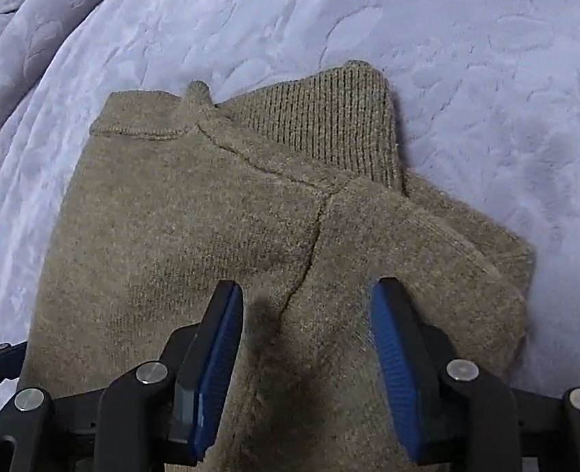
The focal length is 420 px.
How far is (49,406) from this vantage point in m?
0.071

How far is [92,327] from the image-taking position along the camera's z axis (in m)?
0.173

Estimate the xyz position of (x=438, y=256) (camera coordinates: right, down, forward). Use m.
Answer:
(0.043, 0.006, 0.117)

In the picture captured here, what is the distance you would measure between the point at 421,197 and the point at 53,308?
0.594 ft

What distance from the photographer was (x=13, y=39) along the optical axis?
0.398 metres

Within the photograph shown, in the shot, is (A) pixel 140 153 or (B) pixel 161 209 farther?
(A) pixel 140 153

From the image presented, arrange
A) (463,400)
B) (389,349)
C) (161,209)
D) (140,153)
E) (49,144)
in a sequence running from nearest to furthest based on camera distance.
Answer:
(463,400) → (389,349) → (161,209) → (140,153) → (49,144)

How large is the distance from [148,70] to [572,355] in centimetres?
28.1

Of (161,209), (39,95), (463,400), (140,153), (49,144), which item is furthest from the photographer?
(39,95)

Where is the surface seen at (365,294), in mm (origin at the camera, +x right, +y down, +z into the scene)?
(22, 18, 124)

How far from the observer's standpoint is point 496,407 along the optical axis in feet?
0.221

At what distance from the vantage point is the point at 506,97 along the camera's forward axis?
4.73 inches

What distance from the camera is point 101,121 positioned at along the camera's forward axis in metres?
0.219

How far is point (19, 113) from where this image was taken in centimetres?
43.5

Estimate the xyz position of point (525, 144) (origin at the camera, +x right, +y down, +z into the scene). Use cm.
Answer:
(7.4, -2.7, 11.5)

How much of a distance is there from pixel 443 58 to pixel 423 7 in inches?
1.05

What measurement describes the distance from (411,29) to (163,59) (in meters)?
0.175

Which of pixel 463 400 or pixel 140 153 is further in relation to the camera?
pixel 140 153

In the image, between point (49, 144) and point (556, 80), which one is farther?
point (49, 144)

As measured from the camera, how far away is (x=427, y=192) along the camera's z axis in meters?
0.129

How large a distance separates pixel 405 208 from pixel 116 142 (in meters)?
0.156

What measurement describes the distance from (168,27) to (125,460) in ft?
0.923

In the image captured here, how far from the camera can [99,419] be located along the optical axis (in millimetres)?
68
